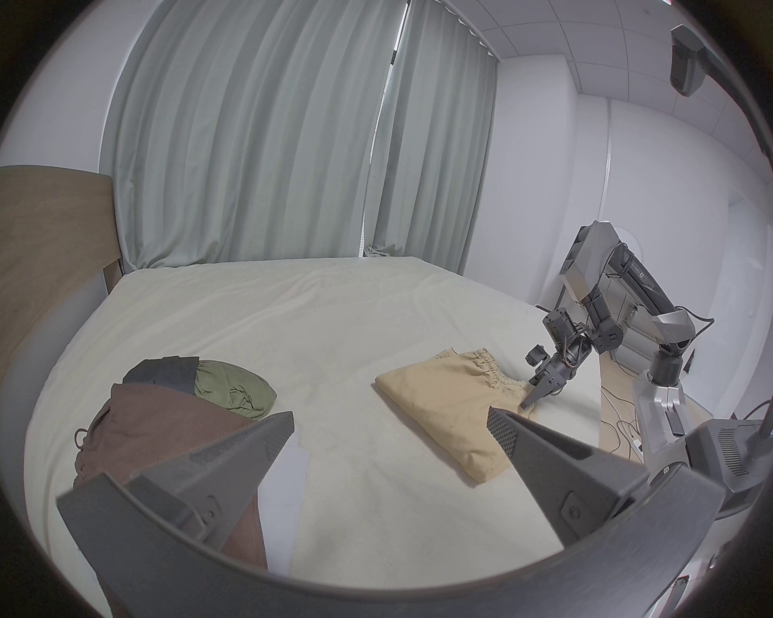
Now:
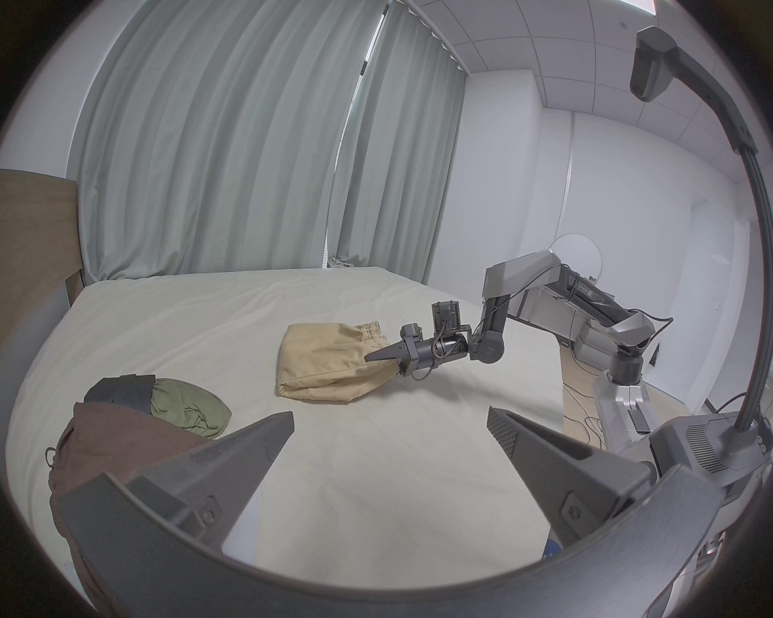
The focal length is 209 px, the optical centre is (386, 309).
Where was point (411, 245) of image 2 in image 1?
[447, 235]
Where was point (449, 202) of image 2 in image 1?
[485, 191]
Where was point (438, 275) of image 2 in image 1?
[474, 266]
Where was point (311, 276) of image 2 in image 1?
[348, 264]
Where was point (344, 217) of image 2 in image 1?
[380, 206]
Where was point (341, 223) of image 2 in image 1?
[377, 212]
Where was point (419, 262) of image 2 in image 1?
[455, 252]
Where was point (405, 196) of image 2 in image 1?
[441, 185]
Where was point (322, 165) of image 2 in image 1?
[358, 155]
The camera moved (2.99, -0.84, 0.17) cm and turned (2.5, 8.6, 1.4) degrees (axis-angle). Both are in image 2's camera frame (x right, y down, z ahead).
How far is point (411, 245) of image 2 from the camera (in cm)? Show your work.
Same point in image 1: (447, 235)
Lens distortion: small
With the camera's turn undone = (447, 235) rotated by (-2.5, -8.6, -1.4) degrees = (412, 246)
Parallax in x = 412 - 411 = 1 px, too small to triangulate
Estimated depth ≈ 200.9 cm
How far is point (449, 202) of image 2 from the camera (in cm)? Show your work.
Same point in image 1: (485, 191)
Lens distortion: too large to triangulate
Estimated depth ≈ 208.2 cm
